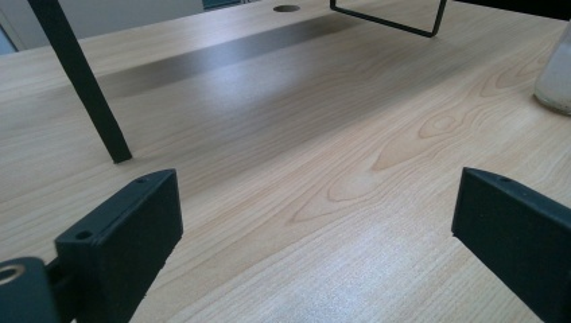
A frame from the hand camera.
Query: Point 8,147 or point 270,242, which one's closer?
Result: Point 270,242.
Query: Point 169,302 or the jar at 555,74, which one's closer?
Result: Point 169,302.
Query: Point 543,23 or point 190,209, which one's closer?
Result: Point 190,209.
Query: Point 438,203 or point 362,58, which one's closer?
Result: Point 438,203.
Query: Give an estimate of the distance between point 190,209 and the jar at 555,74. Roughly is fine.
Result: About 421 mm.
